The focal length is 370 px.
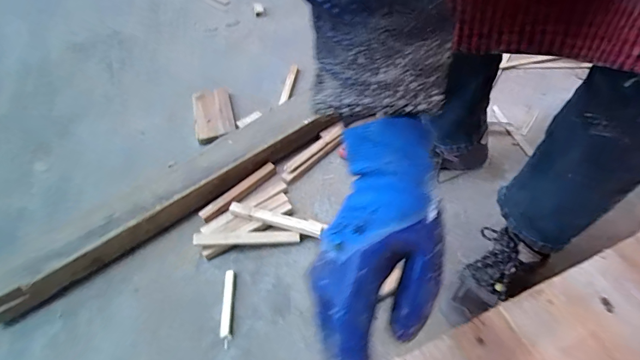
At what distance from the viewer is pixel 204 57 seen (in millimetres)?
1123

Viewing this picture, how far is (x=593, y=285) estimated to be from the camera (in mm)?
433

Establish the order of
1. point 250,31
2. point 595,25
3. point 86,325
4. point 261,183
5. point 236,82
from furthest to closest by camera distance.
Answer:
point 250,31 > point 236,82 > point 261,183 > point 86,325 > point 595,25

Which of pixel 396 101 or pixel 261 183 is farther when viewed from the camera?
pixel 261 183

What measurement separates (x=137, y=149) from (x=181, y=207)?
288mm

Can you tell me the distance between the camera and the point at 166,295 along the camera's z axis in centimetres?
61.5

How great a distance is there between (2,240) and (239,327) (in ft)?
1.829

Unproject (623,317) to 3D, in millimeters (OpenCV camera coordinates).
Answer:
(337, 153, 407)

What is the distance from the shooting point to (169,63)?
108.7 cm

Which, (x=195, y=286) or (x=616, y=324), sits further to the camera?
(x=195, y=286)

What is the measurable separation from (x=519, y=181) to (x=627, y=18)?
246 mm

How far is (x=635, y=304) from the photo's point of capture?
1.358ft

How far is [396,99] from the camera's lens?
244 millimetres

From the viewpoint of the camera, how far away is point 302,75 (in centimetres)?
98.0

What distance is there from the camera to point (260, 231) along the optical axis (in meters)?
0.670

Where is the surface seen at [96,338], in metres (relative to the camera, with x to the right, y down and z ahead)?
(-0.354, 0.251, 0.581)

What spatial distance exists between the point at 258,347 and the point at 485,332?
1.073ft

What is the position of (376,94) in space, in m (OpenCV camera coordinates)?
(0.038, -0.057, 0.244)

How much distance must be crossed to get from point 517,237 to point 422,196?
0.381m

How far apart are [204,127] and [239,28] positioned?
0.537 meters

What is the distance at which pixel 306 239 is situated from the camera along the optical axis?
0.671 meters

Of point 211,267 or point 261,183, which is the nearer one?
point 211,267

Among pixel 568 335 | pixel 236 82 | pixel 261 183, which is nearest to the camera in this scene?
pixel 568 335
